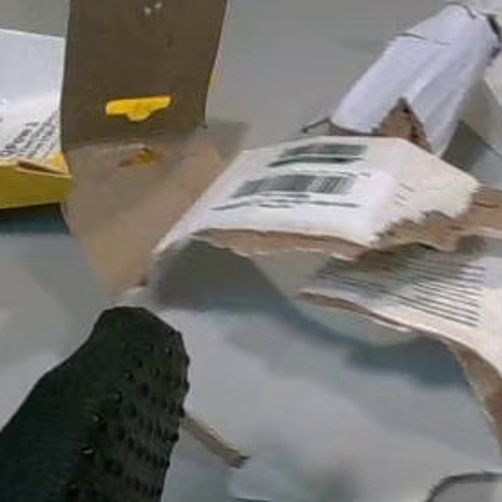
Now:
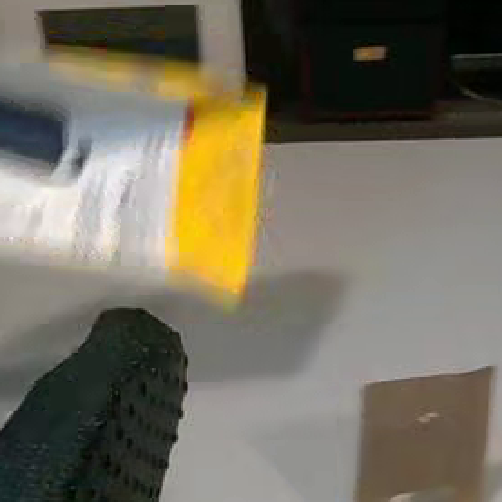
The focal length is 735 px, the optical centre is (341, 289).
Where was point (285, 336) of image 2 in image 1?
hidden
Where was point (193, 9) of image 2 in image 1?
out of view
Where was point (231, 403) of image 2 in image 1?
out of view
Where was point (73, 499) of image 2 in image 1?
on the gripper
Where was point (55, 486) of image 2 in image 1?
on the gripper
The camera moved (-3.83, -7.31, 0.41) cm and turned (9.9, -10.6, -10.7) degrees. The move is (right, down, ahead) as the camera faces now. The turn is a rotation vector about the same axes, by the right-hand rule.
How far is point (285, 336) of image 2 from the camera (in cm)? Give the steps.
In image 1: hidden, so can't triangulate
Depth ≈ 39.4 cm
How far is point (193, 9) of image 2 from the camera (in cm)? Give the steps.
In image 1: out of view, so can't triangulate
Depth ≈ 104.1 cm
